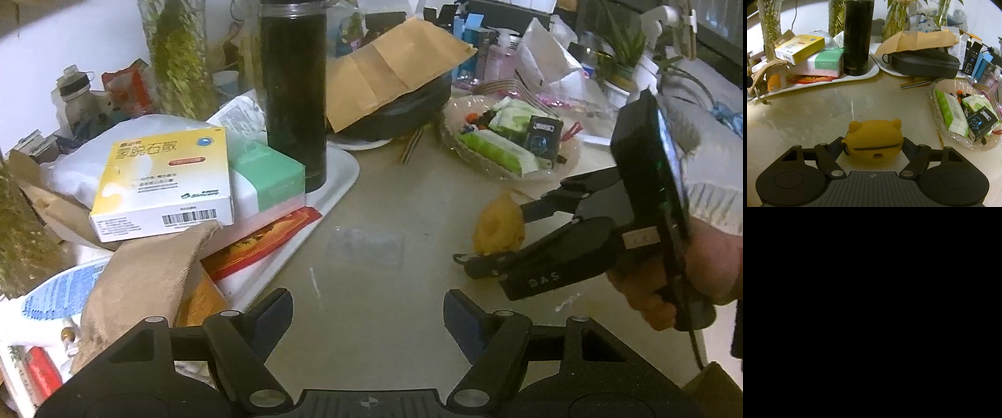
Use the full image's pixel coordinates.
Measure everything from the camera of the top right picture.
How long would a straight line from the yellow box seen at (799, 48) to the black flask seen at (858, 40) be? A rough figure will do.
~13 centimetres
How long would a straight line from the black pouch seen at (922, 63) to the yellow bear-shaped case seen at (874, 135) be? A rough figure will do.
~22 centimetres
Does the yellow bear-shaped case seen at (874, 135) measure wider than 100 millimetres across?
no
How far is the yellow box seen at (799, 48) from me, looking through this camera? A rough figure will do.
Close to 20 centimetres.
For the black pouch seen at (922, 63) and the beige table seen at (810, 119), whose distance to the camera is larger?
The black pouch, by depth.
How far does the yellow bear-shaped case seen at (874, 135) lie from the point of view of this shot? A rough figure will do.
11 centimetres from the camera.
